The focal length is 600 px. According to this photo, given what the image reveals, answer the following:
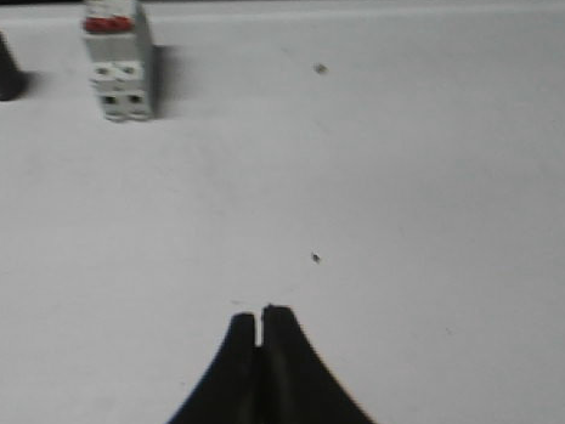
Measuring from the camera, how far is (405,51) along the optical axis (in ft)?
1.609

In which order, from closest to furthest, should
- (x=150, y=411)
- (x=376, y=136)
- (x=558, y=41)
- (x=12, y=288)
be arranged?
(x=150, y=411) < (x=12, y=288) < (x=376, y=136) < (x=558, y=41)

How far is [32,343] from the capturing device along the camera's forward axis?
344 mm

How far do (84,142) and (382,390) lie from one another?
26.5cm

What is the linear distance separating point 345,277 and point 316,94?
0.160 metres

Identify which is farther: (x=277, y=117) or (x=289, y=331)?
(x=277, y=117)

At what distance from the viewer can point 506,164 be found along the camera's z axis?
0.427 metres

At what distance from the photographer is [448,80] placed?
47.3 cm

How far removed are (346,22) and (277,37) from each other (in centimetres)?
6.2

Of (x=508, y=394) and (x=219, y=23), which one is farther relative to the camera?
(x=219, y=23)

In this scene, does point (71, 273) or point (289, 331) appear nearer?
point (289, 331)

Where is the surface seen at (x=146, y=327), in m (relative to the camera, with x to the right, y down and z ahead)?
(-0.080, 0.068, 0.351)

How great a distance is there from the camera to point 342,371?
13.35 inches

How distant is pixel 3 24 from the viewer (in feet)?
1.635

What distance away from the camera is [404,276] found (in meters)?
0.374

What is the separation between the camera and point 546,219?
1.316ft

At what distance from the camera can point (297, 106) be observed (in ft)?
1.492

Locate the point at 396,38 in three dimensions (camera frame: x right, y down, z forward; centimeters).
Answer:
(9.5, -14.4, 49.8)

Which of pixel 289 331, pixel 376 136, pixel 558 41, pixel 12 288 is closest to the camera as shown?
pixel 289 331

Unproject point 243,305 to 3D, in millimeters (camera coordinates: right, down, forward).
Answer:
(-23, 56, 360)

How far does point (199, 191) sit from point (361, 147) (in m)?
0.121

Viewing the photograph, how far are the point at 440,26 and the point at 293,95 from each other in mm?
149

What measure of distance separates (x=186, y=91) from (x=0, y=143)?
5.55 inches
